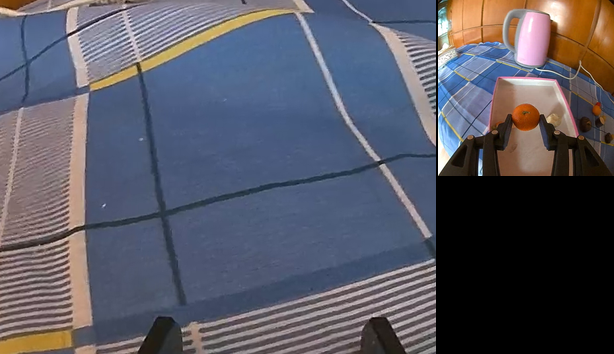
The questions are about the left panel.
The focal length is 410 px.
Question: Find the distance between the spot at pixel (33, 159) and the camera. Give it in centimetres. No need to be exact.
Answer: It's 19 cm away.

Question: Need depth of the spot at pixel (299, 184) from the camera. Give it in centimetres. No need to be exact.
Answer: I'd say 16 cm.

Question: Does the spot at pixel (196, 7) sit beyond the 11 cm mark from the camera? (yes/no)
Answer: yes

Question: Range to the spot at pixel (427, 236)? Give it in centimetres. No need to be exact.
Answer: Maybe 14 cm.

